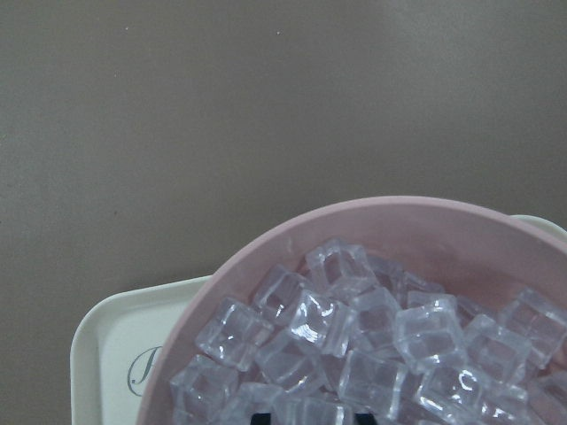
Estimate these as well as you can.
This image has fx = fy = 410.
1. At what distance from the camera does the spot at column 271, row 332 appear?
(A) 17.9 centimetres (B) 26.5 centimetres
A
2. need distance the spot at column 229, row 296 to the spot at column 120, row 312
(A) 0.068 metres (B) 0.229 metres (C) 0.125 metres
C
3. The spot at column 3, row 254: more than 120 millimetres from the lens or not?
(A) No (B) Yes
B
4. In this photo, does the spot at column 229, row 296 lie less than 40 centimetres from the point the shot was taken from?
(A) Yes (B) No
A
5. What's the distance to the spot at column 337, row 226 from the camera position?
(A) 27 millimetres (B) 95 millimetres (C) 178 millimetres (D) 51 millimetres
C
